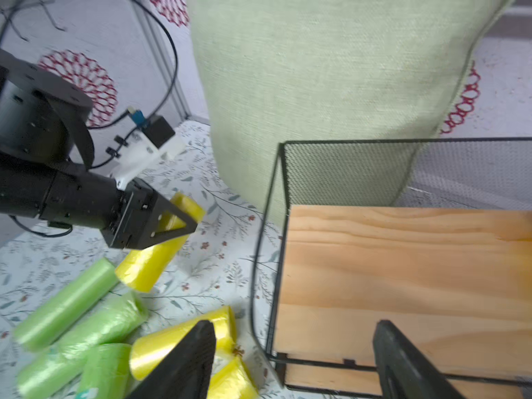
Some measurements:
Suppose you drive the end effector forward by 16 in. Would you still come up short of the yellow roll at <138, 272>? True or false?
false
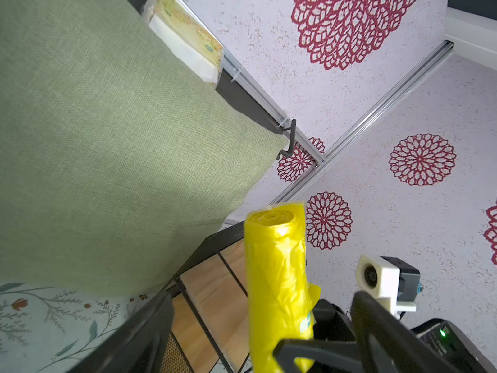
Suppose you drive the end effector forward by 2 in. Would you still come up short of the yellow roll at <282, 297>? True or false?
false
